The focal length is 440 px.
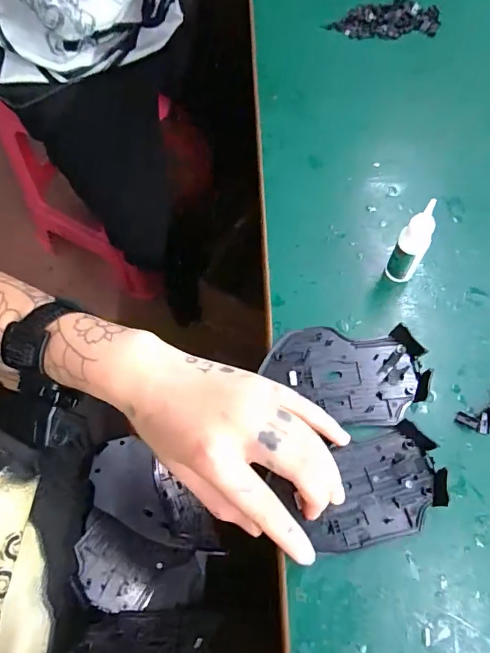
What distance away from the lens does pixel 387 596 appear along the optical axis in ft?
0.795

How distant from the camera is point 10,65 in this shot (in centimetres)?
71.5

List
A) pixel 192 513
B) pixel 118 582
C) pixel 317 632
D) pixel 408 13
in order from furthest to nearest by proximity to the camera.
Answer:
pixel 408 13 → pixel 192 513 → pixel 118 582 → pixel 317 632

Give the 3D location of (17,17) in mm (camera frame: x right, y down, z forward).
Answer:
(-315, -428, 670)

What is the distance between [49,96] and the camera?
740 mm

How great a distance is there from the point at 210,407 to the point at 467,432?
6.97 inches

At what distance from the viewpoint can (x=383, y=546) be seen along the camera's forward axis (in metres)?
0.254

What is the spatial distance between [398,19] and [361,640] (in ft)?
1.930

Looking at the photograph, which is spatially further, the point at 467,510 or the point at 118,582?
the point at 118,582

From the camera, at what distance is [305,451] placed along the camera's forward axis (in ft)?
0.804

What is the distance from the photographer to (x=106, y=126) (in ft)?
2.605

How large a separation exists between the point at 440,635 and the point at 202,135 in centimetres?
81.7

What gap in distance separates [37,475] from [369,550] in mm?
231

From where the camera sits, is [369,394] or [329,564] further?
[369,394]

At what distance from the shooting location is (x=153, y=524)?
0.335 m

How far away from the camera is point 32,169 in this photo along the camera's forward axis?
41.89 inches

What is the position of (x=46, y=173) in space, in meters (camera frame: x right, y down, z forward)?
(-0.450, -0.343, 1.065)

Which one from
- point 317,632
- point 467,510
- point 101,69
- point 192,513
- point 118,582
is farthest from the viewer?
point 101,69

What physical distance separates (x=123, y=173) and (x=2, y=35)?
23.7 centimetres

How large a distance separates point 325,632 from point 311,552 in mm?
44

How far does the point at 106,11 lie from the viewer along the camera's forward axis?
0.717 m

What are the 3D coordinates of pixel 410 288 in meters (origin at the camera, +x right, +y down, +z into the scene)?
(0.132, -0.028, 0.343)

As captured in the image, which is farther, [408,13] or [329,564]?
[408,13]
